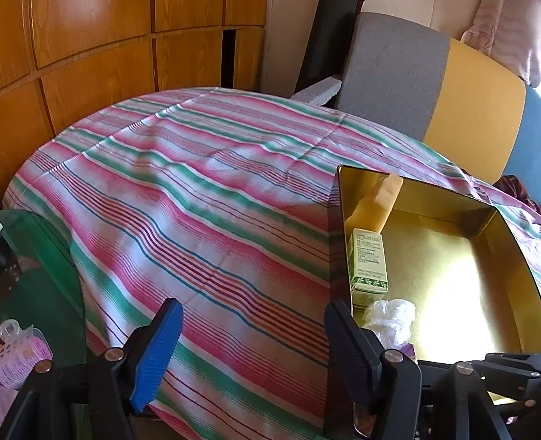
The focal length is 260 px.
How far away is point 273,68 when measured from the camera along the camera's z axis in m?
1.273

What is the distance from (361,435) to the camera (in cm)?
10.3

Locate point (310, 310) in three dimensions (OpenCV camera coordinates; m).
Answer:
(0.035, 0.079, 0.216)

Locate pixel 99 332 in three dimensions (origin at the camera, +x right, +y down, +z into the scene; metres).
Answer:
(-0.149, 0.098, 0.177)

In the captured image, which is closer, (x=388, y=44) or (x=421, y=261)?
(x=421, y=261)

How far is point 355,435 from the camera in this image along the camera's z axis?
0.345ft

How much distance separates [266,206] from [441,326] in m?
0.241

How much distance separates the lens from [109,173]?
12.89 inches

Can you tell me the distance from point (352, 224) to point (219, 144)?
0.257 meters

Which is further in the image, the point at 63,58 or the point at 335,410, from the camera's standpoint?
the point at 63,58

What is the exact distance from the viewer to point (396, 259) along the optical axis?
0.878 feet

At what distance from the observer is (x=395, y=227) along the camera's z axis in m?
0.305

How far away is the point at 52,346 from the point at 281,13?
4.967 ft

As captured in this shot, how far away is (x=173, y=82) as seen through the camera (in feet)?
2.588

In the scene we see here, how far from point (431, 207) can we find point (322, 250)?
0.187 metres

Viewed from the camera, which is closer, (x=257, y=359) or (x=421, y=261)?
(x=257, y=359)

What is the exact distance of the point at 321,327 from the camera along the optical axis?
20.5cm

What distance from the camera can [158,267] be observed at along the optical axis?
22.7 centimetres

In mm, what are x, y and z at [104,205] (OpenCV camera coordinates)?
(-205, -20, 278)

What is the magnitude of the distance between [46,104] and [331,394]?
74.3cm

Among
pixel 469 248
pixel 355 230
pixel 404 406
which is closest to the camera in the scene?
pixel 404 406

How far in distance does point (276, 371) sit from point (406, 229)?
240mm

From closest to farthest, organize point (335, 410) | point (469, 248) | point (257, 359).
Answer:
point (335, 410) → point (257, 359) → point (469, 248)
